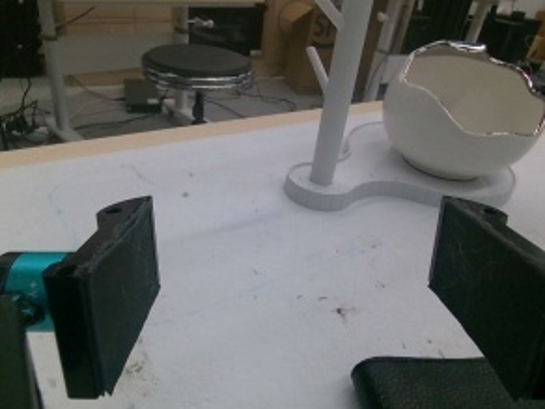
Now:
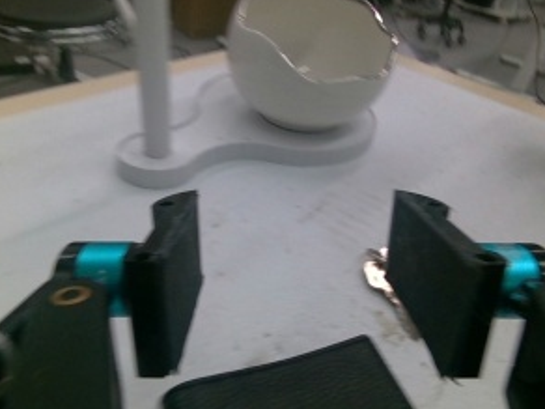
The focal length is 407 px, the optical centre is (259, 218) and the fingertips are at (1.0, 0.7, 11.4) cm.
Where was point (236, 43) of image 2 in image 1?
[394, 96]
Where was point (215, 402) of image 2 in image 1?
[402, 377]
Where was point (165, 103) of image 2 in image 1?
[338, 139]
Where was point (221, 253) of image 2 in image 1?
[381, 269]
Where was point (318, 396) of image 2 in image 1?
[492, 392]
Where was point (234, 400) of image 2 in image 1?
[418, 379]
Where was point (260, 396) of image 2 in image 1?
[440, 381]
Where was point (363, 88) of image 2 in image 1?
[513, 144]
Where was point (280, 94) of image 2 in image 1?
[434, 142]
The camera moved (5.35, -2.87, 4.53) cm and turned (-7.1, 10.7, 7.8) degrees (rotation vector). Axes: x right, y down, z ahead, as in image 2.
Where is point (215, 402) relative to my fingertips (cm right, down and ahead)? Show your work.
Same point in image 1: (402, 377)
Lens distortion: small
Corrected for the turn = (402, 377) rotated by (7.1, -10.7, -7.8) degrees = (333, 301)
Disparity in x = 333 − 215 = 118 px
Pixels from centre = 333 − 259 = 74 px
Depth = (focal length × move right − pixels from centre × move ahead) ÷ disparity = (407 × 5.35 − 74 × 4.53) ÷ 118 = (2177.45 − 335.22) ÷ 118 = 1842.23 ÷ 118 = 15.6 cm
Right of the camera = (x − centre x) × depth ÷ focal length = (215 − 259) × 15.6 ÷ 407 = -1.7 cm
Down from the camera = (y − centre y) × depth ÷ focal length = (402 − 218) × 15.6 ÷ 407 = 7.1 cm
From the fingertips = (right, down, depth) − fingertips = (-1.7, 7.1, 15.6) − (1.0, 0.7, 11.4) = (-2.7, 6.4, 4.2) cm
Would closing now pinch that exact spot? no
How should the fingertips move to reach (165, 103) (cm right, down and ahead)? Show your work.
Same point in image 1: (338, 139)
Lens distortion: small
Corrected for the turn = (338, 139) rotated by (7.1, -10.7, -7.8) degrees = (247, 82)
Disparity in x = 247 − 165 = 82 px
Pixels from centre = 247 − 259 = -12 px
Depth = (focal length × move right − pixels from centre × move ahead) ÷ disparity = (407 × 5.35 − (-12) × 4.53) ÷ 82 = (2177.45 − (-54.36)) ÷ 82 = 2231.81 ÷ 82 = 27.2 cm
Right of the camera = (x − centre x) × depth ÷ focal length = (165 − 259) × 27.2 ÷ 407 = -6.3 cm
Down from the camera = (y − centre y) × depth ÷ focal length = (103 − 218) × 27.2 ÷ 407 = -7.7 cm
From the fingertips = (right, down, depth) − fingertips = (-6.3, -7.7, 27.2) − (1.0, 0.7, 11.4) = (-7.3, -8.4, 15.8) cm
Would closing now pinch that exact spot? no
